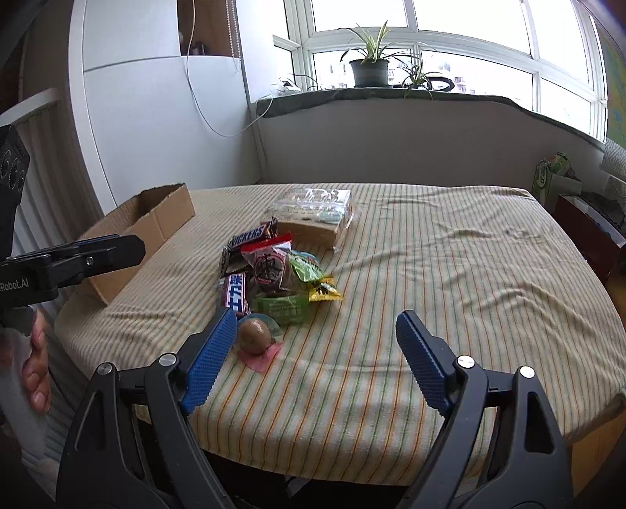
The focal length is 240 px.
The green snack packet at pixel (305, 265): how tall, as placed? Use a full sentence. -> In this pose, the height of the green snack packet at pixel (305, 265) is 1.0 inches.
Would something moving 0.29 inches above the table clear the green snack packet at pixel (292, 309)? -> No
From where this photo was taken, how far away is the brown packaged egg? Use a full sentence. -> The camera is separated from the brown packaged egg by 6.5 inches.
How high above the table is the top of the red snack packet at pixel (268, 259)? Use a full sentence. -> Measured up from the table, the highest point of the red snack packet at pixel (268, 259) is at 1.2 inches.
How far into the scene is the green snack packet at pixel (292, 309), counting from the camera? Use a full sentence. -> Measured from the camera, the green snack packet at pixel (292, 309) is 7.5 inches away.
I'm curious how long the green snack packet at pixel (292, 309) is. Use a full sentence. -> Measured along its longest side, the green snack packet at pixel (292, 309) is about 1.7 inches.
